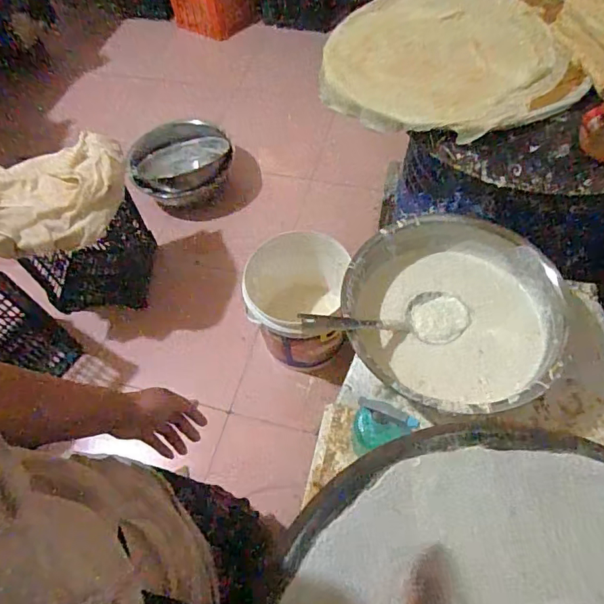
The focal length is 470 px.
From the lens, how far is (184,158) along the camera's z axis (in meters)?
1.982

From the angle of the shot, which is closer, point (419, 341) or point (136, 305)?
point (419, 341)

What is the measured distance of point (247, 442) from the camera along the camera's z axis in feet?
4.642

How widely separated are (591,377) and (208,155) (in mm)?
1637

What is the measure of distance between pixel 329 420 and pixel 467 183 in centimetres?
52.5

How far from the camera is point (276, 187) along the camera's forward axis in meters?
1.977

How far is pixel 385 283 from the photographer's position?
994 millimetres

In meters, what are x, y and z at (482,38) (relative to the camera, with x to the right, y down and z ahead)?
(0.403, -0.587, 1.055)

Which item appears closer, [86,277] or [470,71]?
[470,71]

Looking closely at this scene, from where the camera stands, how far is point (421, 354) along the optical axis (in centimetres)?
87.9

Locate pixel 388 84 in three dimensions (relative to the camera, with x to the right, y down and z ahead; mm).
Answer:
(220, -550, 1198)

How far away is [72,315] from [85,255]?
0.211 m

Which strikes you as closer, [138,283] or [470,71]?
[470,71]

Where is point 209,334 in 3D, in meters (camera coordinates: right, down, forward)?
(-0.317, 0.112, 1.628)

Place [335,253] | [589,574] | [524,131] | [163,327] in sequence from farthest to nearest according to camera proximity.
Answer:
[163,327] > [335,253] > [524,131] > [589,574]

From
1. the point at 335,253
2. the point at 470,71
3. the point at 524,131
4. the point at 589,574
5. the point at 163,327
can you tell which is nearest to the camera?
the point at 589,574

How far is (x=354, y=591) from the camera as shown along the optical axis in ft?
1.525

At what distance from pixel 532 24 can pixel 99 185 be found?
3.633 ft

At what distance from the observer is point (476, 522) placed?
0.494 metres

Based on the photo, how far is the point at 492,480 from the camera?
20.23 inches

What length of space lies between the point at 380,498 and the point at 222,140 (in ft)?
5.626

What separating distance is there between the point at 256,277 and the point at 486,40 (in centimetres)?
92.2

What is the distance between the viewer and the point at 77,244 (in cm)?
129.0
